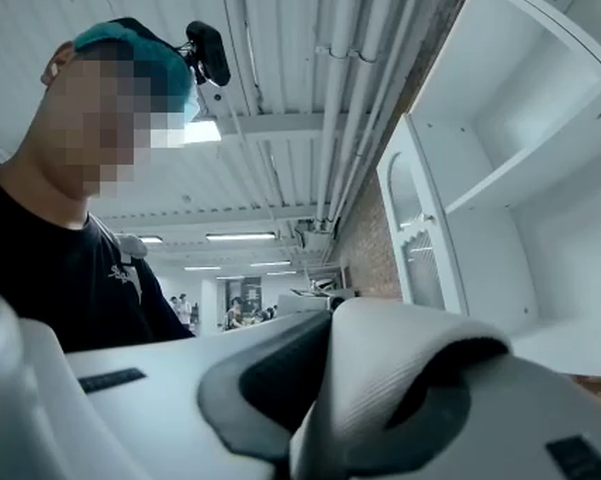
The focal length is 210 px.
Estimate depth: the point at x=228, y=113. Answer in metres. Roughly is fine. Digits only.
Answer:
1.6
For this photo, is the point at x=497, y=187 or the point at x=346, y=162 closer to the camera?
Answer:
point at x=497, y=187
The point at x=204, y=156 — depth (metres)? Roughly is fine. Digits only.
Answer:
2.3
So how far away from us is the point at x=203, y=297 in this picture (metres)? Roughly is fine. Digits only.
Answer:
4.4
